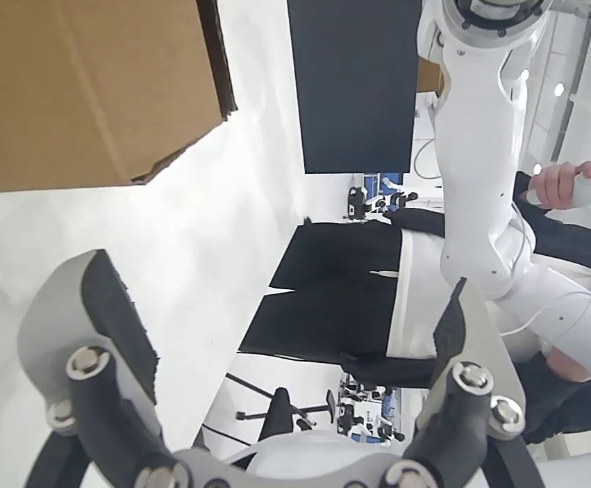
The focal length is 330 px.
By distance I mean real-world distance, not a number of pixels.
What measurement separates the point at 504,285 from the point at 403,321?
0.884 feet

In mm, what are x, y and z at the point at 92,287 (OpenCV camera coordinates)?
(-54, 11, 85)

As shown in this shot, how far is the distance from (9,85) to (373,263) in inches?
28.95

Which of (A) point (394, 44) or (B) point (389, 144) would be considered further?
(B) point (389, 144)

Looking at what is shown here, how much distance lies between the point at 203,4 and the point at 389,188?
571.5cm

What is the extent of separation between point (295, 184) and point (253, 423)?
6.207ft

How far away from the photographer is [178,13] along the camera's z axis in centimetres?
11.7

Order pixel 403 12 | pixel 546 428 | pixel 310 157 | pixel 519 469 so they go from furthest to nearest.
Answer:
pixel 310 157 → pixel 403 12 → pixel 546 428 → pixel 519 469

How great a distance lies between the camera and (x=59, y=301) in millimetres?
78

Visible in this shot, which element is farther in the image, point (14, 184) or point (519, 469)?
point (14, 184)

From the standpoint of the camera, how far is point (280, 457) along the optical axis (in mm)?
367

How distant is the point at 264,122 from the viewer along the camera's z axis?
42.9 cm

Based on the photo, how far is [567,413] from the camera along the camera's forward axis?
2.118 feet

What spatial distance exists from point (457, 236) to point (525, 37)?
24.5cm

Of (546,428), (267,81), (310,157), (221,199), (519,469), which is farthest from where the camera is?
(310,157)

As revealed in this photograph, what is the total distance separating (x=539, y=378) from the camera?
2.080ft

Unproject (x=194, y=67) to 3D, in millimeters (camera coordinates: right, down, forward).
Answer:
(-39, -68, 129)

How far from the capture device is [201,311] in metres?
0.292

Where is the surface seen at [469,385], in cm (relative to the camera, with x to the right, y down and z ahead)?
(4.2, 3.4, 7.7)

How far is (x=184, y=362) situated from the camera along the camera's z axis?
0.877 feet

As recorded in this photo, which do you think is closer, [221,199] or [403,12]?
[221,199]

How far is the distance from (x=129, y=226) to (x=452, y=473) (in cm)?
21.0

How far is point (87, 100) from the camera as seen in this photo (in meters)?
0.088
